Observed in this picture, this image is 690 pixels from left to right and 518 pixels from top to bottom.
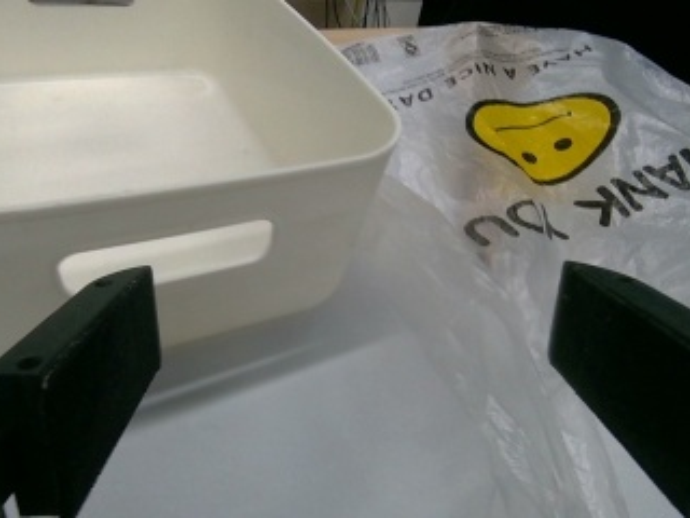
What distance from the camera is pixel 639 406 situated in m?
0.08

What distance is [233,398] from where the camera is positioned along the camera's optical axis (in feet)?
0.64

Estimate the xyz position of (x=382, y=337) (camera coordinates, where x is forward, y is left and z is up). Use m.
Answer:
(0.233, -0.018, -0.039)

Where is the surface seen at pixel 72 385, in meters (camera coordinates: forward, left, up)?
(0.064, 0.039, -0.018)

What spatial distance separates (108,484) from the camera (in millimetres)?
160

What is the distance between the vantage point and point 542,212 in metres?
0.34

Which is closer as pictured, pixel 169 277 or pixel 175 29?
pixel 169 277

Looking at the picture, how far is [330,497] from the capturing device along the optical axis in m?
0.17

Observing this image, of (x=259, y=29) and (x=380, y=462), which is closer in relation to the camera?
(x=380, y=462)

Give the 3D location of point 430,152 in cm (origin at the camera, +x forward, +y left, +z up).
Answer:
(36.9, -6.5, 8.3)

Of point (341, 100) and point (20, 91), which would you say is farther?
point (20, 91)

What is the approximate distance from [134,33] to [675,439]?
0.39 m

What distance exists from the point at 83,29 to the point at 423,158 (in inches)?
10.46

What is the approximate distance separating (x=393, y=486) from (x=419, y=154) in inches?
9.89

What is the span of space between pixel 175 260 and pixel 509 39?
0.37 meters

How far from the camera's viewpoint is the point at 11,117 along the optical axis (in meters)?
0.29

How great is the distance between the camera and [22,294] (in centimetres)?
13.7

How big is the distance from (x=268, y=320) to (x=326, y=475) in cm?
7.7

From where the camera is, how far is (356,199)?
182 mm

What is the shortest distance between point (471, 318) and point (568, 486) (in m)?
0.09

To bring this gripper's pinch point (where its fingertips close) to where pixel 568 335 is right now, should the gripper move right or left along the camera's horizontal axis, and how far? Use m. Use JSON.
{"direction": "right", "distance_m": 0.044}

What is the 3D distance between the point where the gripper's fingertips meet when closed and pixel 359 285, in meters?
0.14

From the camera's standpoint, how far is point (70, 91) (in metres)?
0.32

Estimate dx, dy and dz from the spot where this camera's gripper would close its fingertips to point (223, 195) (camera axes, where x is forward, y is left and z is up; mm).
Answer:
(31, 39, 28)

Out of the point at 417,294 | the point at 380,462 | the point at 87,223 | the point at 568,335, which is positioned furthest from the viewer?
the point at 417,294

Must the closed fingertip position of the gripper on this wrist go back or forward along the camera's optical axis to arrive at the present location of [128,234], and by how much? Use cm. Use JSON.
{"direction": "forward", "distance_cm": 2.4}

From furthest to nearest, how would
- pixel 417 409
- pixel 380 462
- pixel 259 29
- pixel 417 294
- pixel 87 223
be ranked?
pixel 259 29
pixel 417 294
pixel 417 409
pixel 380 462
pixel 87 223
